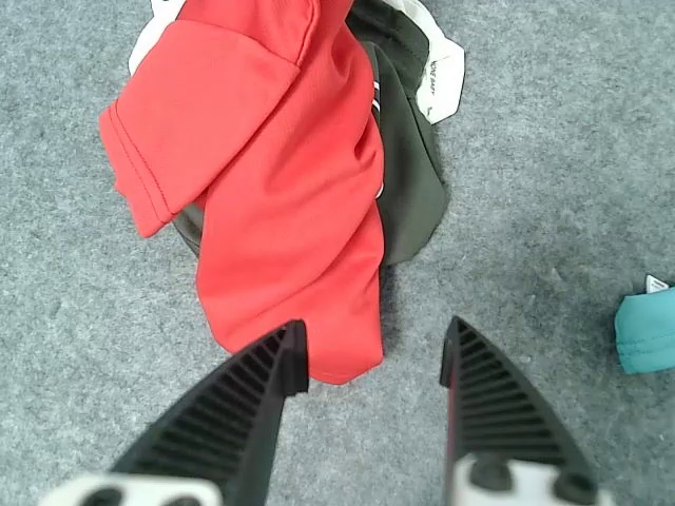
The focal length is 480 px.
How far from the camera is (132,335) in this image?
11.69 inches

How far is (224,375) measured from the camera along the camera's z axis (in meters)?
0.10

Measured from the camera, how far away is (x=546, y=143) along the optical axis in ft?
0.96

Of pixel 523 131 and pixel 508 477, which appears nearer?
pixel 508 477

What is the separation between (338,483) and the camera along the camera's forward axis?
270 mm

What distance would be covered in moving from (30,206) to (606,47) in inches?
15.24

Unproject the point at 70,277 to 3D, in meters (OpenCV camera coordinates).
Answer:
(-0.171, 0.015, 0.308)

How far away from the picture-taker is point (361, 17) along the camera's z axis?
0.29 meters

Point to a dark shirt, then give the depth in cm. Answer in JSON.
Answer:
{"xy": [408, 169], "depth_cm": 26.8}

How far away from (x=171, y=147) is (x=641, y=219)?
26.3 cm

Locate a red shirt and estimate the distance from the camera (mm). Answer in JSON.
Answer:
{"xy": [286, 179], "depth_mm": 209}

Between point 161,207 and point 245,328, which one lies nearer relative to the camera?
point 161,207

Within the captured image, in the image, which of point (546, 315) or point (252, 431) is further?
point (546, 315)

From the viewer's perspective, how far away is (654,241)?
27.7 cm

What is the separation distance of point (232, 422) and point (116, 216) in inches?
10.13

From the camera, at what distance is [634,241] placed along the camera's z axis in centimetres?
27.8

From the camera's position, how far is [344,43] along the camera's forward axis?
0.21 meters

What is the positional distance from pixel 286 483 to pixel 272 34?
0.23m

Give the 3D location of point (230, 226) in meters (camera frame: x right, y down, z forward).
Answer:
(-0.048, -0.013, 0.214)
